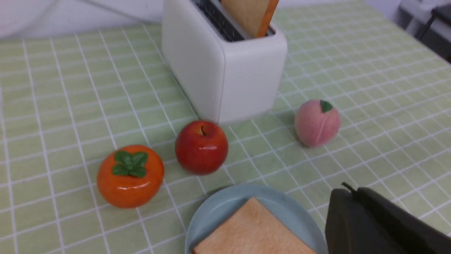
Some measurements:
### To centre the pink peach in a zoomed-in view, which direction should the image itself be dragged, left or right?
left

### If the two vertical halves of the frame changed places, would the pink peach be found to the right of the centre line?
no

